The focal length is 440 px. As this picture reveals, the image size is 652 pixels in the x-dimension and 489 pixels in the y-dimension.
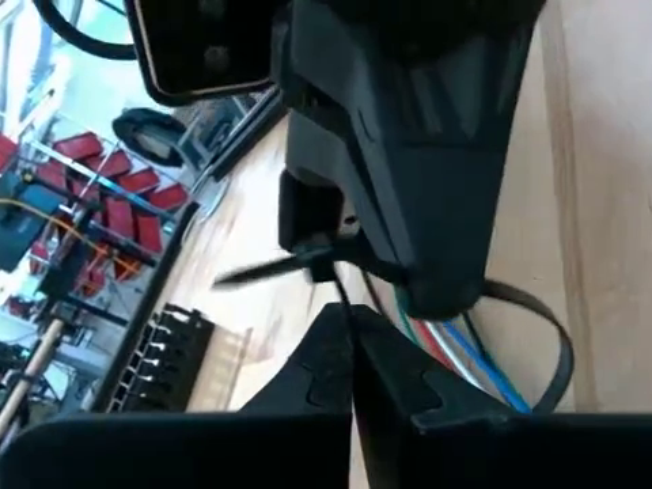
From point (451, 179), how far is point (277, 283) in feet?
0.768

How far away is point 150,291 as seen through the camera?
25.81 inches

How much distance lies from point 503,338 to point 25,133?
165.31 inches

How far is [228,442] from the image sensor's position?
3.5 cm

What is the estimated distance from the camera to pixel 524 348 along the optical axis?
5.66 inches

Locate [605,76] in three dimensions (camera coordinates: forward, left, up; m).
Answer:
(0.175, -0.110, 0.066)

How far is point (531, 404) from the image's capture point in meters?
0.133

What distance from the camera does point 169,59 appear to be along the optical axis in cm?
14.1

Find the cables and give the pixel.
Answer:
[463, 348]

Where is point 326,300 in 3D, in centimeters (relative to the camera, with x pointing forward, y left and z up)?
(26.0, 0.0, -3.3)

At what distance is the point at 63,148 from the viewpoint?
356.7 cm

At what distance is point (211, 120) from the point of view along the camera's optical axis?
3250 mm

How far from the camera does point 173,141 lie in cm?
328.6

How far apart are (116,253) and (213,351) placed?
3.420 m

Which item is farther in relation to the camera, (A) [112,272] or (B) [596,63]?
(A) [112,272]

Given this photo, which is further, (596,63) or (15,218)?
(15,218)

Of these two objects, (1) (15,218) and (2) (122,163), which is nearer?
(1) (15,218)
